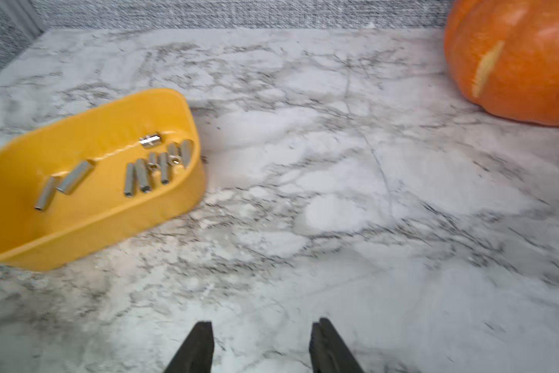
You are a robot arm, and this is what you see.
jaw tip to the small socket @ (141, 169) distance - 12 in.
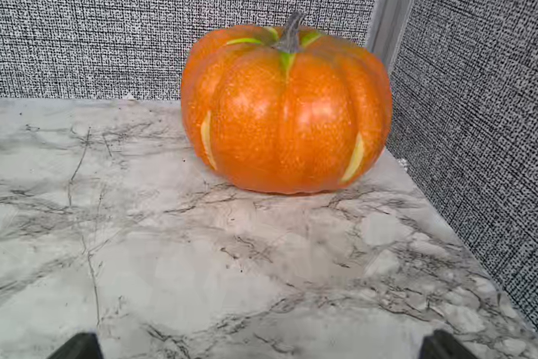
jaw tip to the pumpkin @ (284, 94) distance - 8 in.
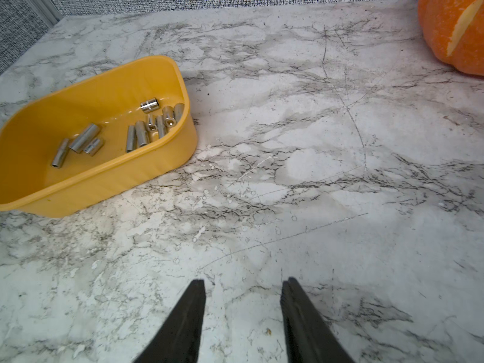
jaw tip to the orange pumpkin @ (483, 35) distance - 13 in.
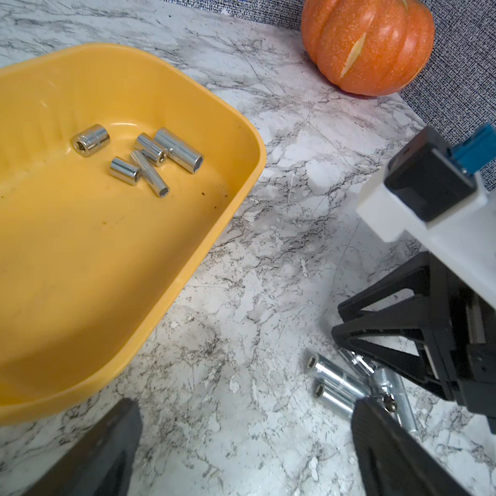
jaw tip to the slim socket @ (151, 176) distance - 7 in.
